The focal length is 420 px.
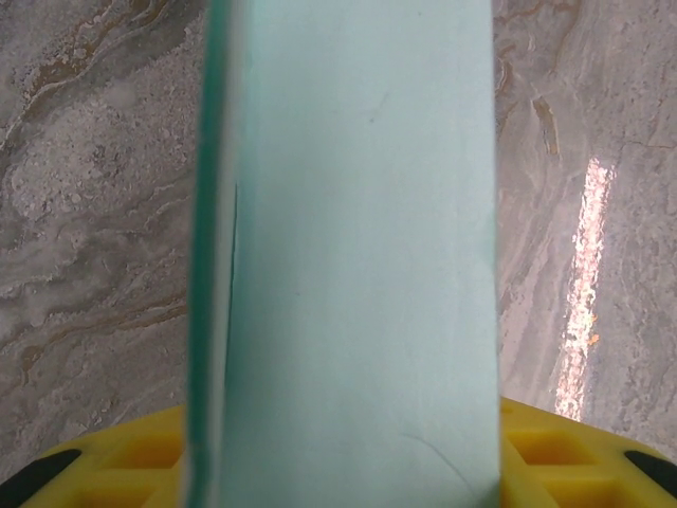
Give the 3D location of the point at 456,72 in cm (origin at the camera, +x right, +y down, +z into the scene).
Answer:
(1.8, -3.0, 6.7)

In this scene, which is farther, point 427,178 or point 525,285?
point 525,285

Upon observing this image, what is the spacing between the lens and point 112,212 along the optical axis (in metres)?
0.17

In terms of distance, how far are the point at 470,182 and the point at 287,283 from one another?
0.105ft

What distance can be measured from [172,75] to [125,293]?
9.4 centimetres

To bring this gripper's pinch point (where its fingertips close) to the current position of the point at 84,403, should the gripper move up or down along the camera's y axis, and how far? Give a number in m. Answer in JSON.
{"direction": "down", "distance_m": 0.023}

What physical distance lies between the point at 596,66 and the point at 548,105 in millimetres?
26

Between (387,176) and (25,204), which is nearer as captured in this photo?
(387,176)

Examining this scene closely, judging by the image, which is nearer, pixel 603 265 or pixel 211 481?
pixel 211 481

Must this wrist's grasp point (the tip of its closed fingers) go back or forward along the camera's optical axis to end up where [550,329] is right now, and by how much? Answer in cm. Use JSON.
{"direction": "forward", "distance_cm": 6.2}

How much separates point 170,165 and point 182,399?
9.4 centimetres

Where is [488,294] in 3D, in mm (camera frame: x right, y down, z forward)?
(21, 6, 61)

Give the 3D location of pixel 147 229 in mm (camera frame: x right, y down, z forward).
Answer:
(-80, -10, 168)

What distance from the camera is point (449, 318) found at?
0.197 feet

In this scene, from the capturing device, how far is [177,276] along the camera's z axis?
0.540ft

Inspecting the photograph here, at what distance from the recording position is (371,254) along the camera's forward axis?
6.1 centimetres

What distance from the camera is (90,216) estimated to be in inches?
6.68

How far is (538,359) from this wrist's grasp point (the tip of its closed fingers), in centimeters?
9.4

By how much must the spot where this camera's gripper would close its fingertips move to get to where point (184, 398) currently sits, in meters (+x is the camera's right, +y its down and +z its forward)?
(-0.062, 0.020, 0.065)

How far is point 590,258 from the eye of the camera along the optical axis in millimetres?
158

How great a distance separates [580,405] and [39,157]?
9.36 inches

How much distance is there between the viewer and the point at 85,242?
16.8 cm

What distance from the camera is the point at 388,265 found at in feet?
0.20

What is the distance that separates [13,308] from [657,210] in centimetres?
25.7

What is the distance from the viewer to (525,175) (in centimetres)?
16.3
